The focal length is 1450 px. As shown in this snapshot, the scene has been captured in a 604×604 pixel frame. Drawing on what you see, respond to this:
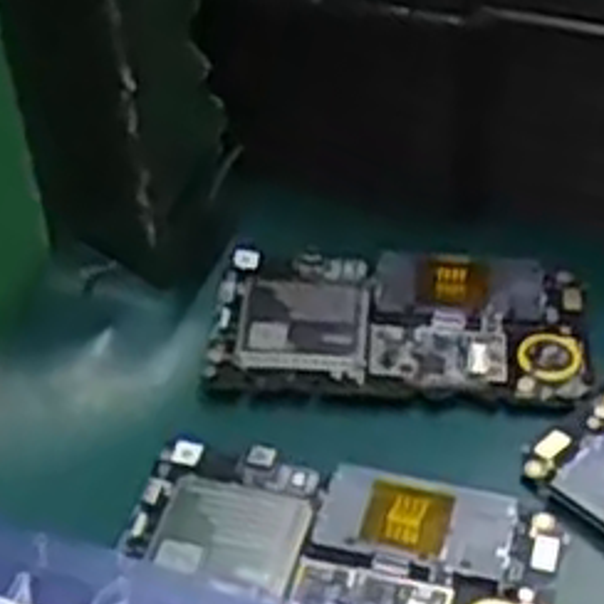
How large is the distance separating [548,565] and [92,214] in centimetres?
18.4

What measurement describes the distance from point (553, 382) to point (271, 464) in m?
0.097

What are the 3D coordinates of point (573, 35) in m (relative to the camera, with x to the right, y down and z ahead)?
(0.088, -0.086, 0.468)

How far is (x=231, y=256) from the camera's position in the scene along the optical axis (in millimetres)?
515

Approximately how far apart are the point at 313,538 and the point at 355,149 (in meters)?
0.155

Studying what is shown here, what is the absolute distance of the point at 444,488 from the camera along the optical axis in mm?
433

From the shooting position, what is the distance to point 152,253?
19.14 inches

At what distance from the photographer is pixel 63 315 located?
0.491 meters

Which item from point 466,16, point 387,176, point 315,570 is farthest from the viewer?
point 387,176

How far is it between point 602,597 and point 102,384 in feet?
0.561

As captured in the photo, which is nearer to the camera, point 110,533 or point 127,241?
point 110,533

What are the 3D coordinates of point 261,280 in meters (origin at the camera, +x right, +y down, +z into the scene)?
(-0.014, -0.007, 0.504)

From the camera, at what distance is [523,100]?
0.490 meters

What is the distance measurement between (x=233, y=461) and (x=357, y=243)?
0.112 metres

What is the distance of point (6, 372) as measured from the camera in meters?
0.466

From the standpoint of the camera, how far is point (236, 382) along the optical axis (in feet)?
1.542

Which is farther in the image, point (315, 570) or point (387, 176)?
point (387, 176)

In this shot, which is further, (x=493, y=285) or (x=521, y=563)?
(x=493, y=285)

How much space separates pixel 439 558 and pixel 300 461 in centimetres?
5.7

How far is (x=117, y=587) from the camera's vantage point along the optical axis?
371mm

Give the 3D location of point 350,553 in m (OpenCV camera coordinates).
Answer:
(0.014, 0.073, 0.417)

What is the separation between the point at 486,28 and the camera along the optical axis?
474 millimetres

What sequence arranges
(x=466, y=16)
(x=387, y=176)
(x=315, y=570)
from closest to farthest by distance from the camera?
(x=315, y=570) < (x=466, y=16) < (x=387, y=176)
